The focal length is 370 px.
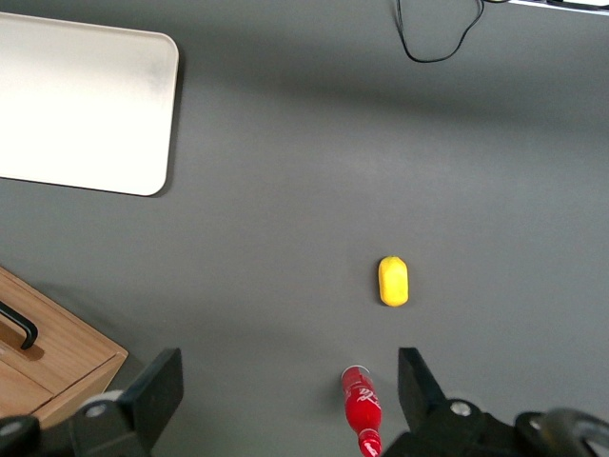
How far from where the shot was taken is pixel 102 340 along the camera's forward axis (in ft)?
2.04

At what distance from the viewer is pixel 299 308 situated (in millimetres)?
634

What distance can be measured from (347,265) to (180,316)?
304 mm

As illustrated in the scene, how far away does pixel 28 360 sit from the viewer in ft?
1.63

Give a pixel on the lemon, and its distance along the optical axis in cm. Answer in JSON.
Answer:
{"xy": [392, 282], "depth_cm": 58.8}

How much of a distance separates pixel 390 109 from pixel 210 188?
33.1 cm

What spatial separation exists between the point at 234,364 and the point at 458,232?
449 mm

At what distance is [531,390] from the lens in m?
0.64

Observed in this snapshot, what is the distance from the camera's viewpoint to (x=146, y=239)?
2.056 ft

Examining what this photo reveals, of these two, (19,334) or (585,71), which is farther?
(585,71)

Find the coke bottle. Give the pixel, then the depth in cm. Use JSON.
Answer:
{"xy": [361, 410], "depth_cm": 51.1}

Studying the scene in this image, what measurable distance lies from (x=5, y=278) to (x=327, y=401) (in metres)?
0.59

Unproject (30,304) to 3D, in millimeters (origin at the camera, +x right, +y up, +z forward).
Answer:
(-454, -123, 593)

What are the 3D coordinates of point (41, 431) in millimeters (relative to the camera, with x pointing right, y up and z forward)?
(-71, -54, 96)

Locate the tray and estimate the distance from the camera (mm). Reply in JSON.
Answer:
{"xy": [86, 105], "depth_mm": 611}

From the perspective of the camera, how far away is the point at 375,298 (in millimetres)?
633

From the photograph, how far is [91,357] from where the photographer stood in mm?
573

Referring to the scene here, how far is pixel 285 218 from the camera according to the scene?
0.62m

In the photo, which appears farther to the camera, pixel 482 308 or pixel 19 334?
pixel 482 308
